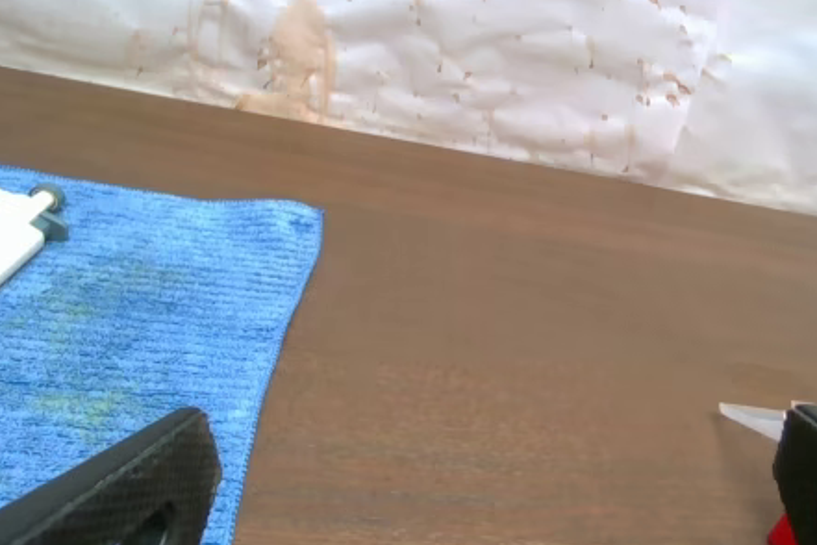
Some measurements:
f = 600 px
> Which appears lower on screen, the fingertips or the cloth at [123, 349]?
The fingertips
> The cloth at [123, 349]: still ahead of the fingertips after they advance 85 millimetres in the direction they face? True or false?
True
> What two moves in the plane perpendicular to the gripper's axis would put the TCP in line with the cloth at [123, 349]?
19 centimetres to the left, then 12 centimetres down
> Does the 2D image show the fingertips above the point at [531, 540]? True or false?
True
